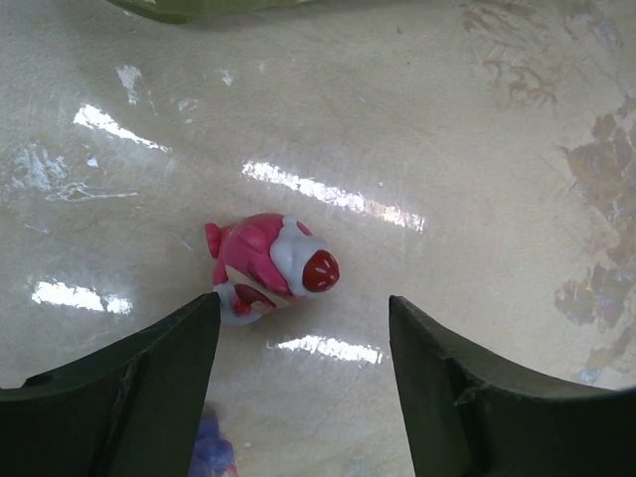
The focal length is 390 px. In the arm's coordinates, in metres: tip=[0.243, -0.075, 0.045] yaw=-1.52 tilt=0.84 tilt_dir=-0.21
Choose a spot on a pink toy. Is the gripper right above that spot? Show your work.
Pink toy: at (274, 265)
Where the gripper would land: (284, 291)
Offset right in the image ≈ -0.015 m
Offset up in the image ≈ 0.018 m
Image right, in the arm's axes = (cos(yaw), sin(yaw)) = (cos(-1.52), sin(-1.52)) = (0.051, -0.999)
Image up, in the arm's axes = (-sin(yaw), cos(yaw)) = (0.999, 0.051)
Move = offset right · image right + offset up · image up = -0.015 · (0.051, -0.999) + 0.018 · (0.999, 0.051) = (0.017, 0.016) m
New position = tip + move = (0.243, -0.075) + (0.017, 0.016) = (0.260, -0.059) m
Distance to move = √(0.017² + 0.016²) = 0.023 m
Lined up (within 0.02 m)? 0.023 ≥ 0.02, so no
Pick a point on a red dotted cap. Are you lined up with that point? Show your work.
Red dotted cap: at (321, 272)
Where the gripper would land: (284, 291)
Offset right in the image ≈ -0.002 m
Offset up in the image ≈ 0.016 m
Image right, in the arm's axes = (cos(yaw), sin(yaw)) = (cos(-1.52), sin(-1.52)) = (0.051, -0.999)
Image up, in the arm's axes = (-sin(yaw), cos(yaw)) = (0.999, 0.051)
Move = offset right · image right + offset up · image up = -0.002 · (0.051, -0.999) + 0.016 · (0.999, 0.051) = (0.016, 0.003) m
New position = tip + move = (0.243, -0.075) + (0.016, 0.003) = (0.259, -0.072) m
Distance to move = √(0.016² + 0.003²) = 0.016 m
Lined up (within 0.02 m)? 0.016 < 0.02, so yes
